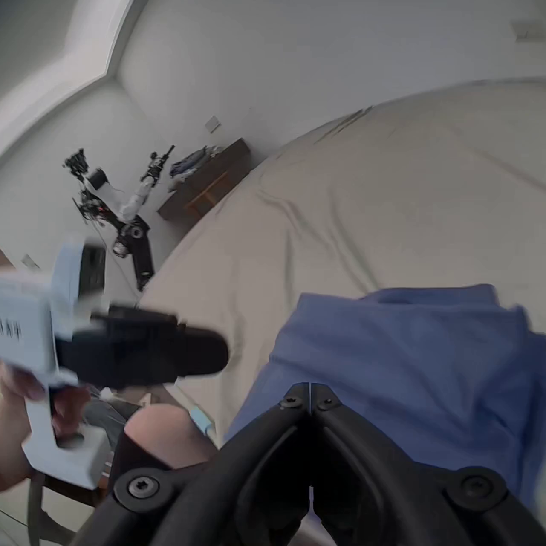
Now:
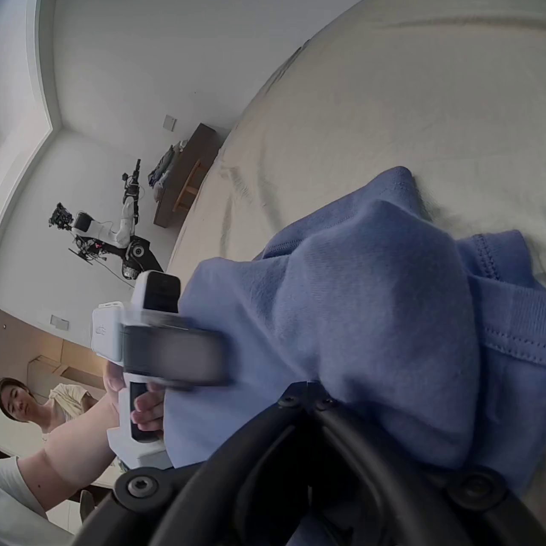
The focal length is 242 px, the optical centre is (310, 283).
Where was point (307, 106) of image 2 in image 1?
[391, 186]
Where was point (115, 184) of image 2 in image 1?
[141, 158]
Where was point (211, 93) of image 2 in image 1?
[264, 115]
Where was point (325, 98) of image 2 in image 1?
[412, 188]
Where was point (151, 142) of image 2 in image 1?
[188, 134]
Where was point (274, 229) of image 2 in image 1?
[370, 285]
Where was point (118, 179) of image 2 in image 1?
[146, 155]
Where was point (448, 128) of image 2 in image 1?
[519, 267]
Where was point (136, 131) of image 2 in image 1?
[179, 117]
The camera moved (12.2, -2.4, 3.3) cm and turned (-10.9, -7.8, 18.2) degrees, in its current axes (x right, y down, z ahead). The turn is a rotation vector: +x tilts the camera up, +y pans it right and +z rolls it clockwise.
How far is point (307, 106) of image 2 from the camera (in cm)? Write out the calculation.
Same point in image 1: (391, 186)
Lens distortion: too large to triangulate
Estimated depth ≈ 29.0 cm
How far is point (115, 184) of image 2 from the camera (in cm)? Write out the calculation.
Same point in image 1: (141, 158)
Lens distortion: too large to triangulate
Estimated depth ≈ 173.9 cm
